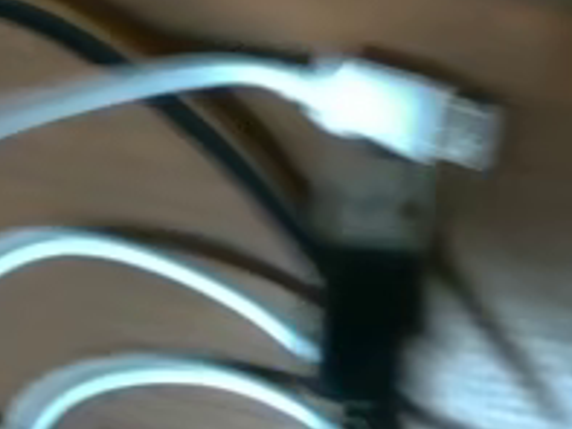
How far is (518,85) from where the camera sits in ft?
0.407

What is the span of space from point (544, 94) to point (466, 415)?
0.048 meters

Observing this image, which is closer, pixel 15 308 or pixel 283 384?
pixel 283 384

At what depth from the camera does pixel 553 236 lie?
0.125 m

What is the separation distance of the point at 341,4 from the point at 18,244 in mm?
73

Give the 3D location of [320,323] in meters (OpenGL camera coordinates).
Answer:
(0.006, -0.017, -0.143)

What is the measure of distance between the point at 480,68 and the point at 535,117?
1.0cm

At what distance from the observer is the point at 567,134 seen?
12.2 centimetres

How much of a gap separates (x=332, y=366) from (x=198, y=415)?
0.027 metres

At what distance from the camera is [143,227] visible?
156mm

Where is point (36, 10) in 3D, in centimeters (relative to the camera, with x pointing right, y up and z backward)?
(-3.9, 3.3, -15.9)

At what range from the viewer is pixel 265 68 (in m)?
0.141

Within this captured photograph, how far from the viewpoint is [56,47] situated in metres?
0.158

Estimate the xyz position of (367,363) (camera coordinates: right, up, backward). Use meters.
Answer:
(0.013, -0.023, -0.140)

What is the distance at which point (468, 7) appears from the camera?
0.126 metres

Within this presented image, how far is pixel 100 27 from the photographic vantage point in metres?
0.154

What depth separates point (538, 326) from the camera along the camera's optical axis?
12.8cm

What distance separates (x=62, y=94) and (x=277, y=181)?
4.1 centimetres

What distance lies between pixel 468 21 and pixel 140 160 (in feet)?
0.189
